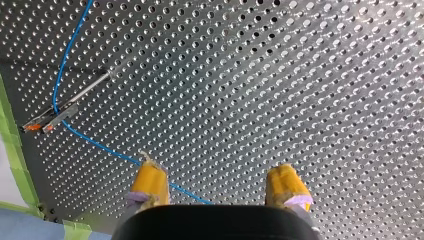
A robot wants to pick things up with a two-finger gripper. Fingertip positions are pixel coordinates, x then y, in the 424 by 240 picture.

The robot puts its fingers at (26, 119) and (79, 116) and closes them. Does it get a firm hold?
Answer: Yes

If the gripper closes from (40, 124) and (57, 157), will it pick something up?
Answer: No

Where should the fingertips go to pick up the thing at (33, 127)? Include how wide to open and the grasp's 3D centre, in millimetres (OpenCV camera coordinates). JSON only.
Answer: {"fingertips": [[43, 104], [56, 129]], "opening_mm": 34, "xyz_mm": [-191, -13, 355]}

